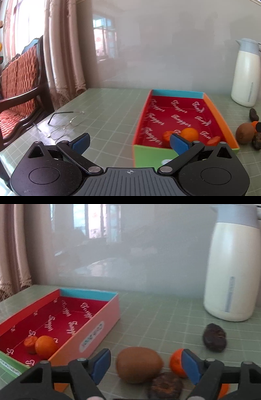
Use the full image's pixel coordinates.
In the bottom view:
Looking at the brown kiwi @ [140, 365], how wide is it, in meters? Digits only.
0.062
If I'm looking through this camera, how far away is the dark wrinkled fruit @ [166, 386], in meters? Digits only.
0.182
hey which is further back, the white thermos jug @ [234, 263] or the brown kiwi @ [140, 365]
white thermos jug
